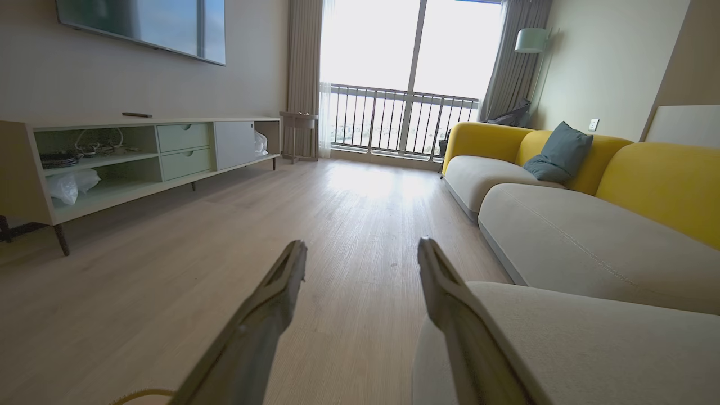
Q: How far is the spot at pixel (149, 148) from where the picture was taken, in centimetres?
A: 133.5 centimetres
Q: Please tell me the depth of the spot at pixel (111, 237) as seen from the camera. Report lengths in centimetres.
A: 119.9 centimetres
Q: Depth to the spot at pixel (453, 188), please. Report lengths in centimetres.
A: 216.7 centimetres
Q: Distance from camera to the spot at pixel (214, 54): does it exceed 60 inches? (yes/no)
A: Yes
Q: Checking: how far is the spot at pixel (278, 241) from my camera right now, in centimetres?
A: 131.7 centimetres
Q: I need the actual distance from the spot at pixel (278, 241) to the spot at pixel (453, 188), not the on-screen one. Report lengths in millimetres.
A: 1431 millimetres
